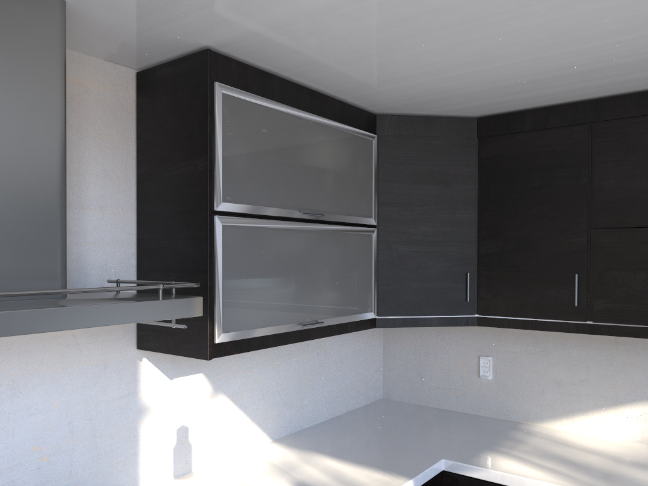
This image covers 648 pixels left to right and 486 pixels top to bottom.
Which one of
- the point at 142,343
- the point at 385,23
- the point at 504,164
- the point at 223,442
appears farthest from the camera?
the point at 504,164

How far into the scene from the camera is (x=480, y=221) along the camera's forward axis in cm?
243

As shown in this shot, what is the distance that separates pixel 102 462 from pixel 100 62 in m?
1.24

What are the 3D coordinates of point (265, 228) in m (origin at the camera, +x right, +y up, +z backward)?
(-0.19, 0.07, -1.82)

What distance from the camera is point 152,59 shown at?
1.76 metres

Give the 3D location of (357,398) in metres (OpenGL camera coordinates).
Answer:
(0.18, -0.76, -2.90)

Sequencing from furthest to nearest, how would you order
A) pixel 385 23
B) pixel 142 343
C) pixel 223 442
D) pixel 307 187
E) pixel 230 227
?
pixel 223 442, pixel 307 187, pixel 142 343, pixel 230 227, pixel 385 23

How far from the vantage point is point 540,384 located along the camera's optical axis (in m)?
2.60

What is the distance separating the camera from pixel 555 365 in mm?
2554

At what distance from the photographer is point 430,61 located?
5.81 feet

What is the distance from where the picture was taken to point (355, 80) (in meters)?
1.96

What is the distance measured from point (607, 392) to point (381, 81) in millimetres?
1645

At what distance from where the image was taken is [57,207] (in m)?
1.33

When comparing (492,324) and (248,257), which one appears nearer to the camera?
(248,257)

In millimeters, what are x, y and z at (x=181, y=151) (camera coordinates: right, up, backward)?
(-434, 305, -1708)

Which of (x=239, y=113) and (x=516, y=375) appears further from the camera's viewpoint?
(x=516, y=375)

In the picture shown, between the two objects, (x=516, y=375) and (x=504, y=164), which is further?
(x=516, y=375)

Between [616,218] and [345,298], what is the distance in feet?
3.49

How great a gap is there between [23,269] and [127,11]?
2.26ft

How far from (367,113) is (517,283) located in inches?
37.1

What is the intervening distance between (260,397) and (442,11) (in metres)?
1.61

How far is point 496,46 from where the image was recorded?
1.65 meters

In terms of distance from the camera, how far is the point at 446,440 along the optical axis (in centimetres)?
238
